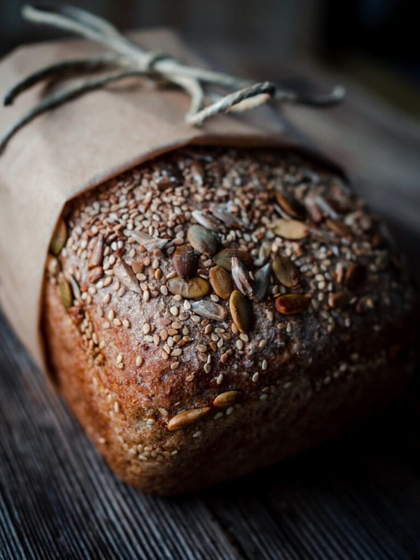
The estimated width of the pumpkin seed @ (189, 287) is 0.6 centimeters.
Judging by eye, the pumpkin seed @ (189, 287) is 24.1 centimeters from the camera.
The longest measurement of the pumpkin seed @ (189, 287) is around 1.2 centimeters.
